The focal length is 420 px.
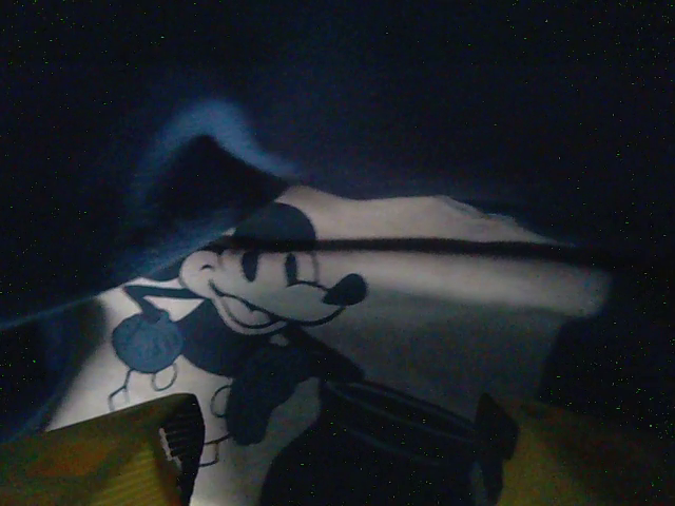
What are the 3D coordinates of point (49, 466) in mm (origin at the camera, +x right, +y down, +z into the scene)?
(-46, 33, 66)

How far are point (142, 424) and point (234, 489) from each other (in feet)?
0.18

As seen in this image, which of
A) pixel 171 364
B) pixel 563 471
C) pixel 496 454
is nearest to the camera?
pixel 563 471

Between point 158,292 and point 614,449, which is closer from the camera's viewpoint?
point 614,449

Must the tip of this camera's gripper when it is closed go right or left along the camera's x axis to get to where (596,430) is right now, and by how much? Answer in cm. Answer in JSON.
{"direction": "right", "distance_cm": 4.4}

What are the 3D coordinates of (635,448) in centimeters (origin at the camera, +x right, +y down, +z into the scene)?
(4.8, 3.1, 6.6)

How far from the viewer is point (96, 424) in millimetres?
75

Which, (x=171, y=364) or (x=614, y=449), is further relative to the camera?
(x=171, y=364)

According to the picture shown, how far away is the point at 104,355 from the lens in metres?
0.13

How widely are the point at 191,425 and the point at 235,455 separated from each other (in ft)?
0.12

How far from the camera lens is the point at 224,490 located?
0.383 feet

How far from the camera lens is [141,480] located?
2.65 inches

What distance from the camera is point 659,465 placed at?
0.199ft

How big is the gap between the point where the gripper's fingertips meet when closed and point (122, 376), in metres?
0.08

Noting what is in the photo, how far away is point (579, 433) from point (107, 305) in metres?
0.13

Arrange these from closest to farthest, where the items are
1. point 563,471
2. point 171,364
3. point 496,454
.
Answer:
point 563,471 → point 496,454 → point 171,364

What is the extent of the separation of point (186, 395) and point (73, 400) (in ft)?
0.22

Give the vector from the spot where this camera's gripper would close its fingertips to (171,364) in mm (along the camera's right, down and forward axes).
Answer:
(-51, -3, 33)

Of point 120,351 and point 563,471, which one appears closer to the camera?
point 563,471

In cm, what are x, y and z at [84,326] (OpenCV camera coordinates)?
(-8.1, 2.2, 13.2)

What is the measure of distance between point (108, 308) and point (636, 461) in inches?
5.46

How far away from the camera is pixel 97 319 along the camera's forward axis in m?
0.13

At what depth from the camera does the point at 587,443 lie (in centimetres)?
6.9

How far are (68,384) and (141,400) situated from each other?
0.082 ft

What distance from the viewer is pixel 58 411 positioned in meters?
0.13

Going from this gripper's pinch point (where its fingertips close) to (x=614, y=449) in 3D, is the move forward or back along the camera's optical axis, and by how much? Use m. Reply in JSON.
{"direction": "back", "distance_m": 0.026}

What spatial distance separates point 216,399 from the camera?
121mm
